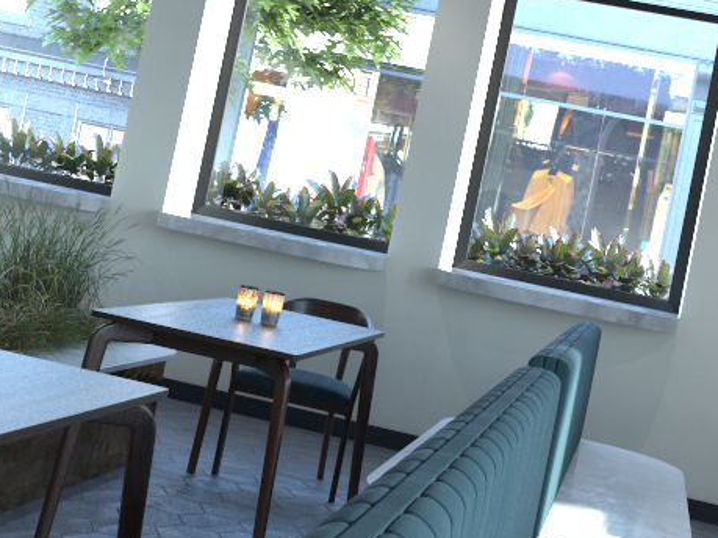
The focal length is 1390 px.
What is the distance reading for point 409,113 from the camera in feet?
26.2

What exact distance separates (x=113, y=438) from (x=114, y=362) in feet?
1.21

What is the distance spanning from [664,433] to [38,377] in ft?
15.6

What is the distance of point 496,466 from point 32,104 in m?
6.90

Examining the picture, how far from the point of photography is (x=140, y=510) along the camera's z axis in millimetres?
3273

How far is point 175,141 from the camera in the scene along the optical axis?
778 cm

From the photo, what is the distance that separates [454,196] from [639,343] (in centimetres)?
125

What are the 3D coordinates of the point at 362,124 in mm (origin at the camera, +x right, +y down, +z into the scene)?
(19, -844, 8058)

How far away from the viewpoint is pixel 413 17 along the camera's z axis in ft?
26.2

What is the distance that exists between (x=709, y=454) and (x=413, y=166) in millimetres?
2161

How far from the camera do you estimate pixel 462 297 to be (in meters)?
7.44

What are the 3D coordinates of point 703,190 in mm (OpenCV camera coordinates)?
(1877, -429, 7475)

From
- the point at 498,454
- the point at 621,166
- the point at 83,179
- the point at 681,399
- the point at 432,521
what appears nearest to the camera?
the point at 432,521

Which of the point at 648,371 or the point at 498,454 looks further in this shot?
the point at 648,371

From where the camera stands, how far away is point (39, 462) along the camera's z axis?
16.3 feet

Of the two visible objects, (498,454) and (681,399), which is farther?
(681,399)

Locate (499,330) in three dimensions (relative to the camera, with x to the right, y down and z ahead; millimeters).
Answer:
(751, 326, 7400)

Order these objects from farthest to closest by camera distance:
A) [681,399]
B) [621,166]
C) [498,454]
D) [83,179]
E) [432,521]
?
[83,179]
[621,166]
[681,399]
[498,454]
[432,521]

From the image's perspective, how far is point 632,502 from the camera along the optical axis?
4733 millimetres

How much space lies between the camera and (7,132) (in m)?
8.52

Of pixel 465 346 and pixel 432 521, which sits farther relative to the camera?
pixel 465 346

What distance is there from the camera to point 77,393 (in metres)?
2.99

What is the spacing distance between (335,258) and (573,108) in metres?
1.67
